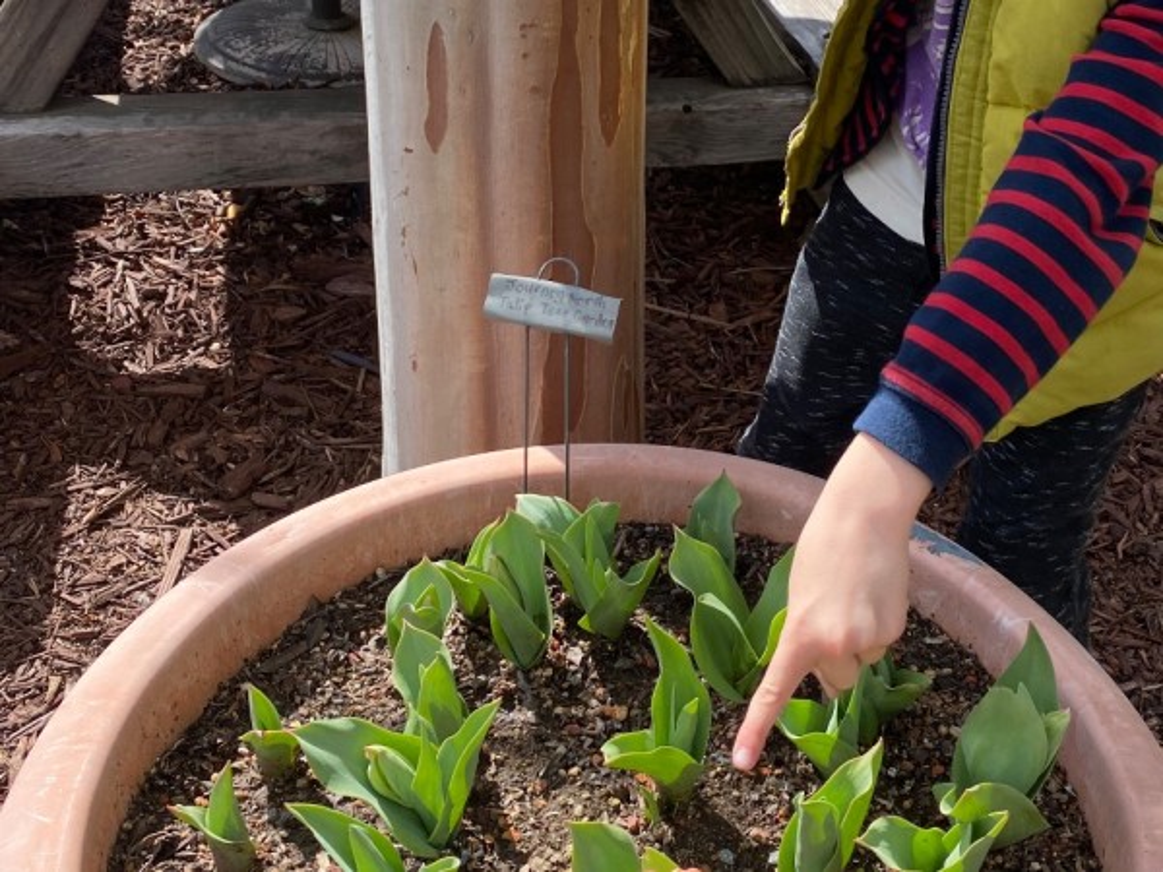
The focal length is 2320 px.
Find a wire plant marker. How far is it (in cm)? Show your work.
Pixel: (555, 320)
Opposite edges: (549, 258), (566, 498)
Size in the image = √((566 − 549)² + (498 − 258)²) = 241 px
Physical size ≈ 15.6 cm
Depth = focal length × physical size / size in the image = 2320 × 15.6 / 241 = 150.2 cm
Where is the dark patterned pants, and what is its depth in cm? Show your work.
Pixel: (848, 369)
Opposite edges: (793, 283), (1088, 570)
Size in the image = √((1088 − 793)² + (570 − 283)²) = 412 px
Physical size ≈ 31.7 cm
Depth = focal length × physical size / size in the image = 2320 × 31.7 / 412 = 178.5 cm
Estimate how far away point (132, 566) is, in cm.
221.4
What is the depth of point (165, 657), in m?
1.440
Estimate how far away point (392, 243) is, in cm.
169.9
